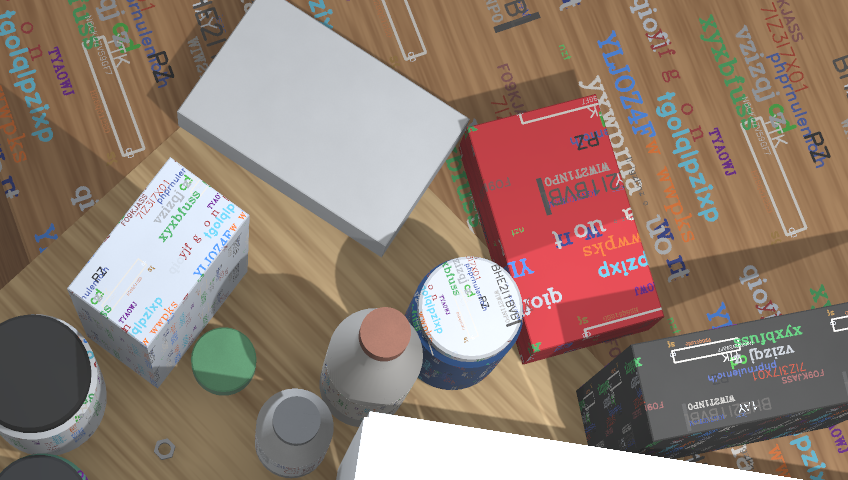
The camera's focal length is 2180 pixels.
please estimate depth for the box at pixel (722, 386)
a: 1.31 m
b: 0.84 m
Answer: a
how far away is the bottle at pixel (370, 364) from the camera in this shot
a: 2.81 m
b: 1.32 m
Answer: b
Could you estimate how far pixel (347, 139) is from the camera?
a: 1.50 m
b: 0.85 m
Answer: a
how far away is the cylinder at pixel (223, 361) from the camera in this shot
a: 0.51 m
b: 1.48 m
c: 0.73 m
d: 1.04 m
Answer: b
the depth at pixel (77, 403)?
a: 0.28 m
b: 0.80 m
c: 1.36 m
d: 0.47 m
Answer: c
